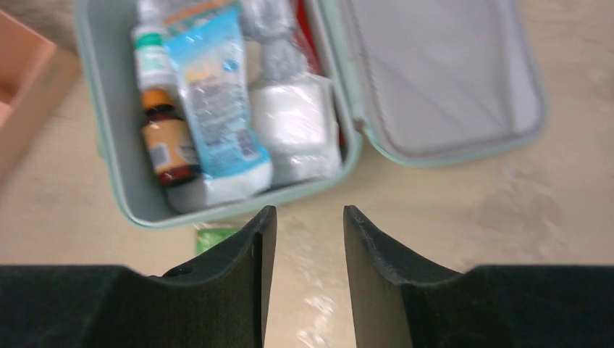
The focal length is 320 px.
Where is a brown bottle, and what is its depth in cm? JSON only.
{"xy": [167, 135], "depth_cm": 31.2}
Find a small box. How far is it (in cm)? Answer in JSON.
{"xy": [39, 68], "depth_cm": 33.2}
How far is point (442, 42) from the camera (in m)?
0.301
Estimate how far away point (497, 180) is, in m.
0.344
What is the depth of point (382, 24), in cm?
28.1
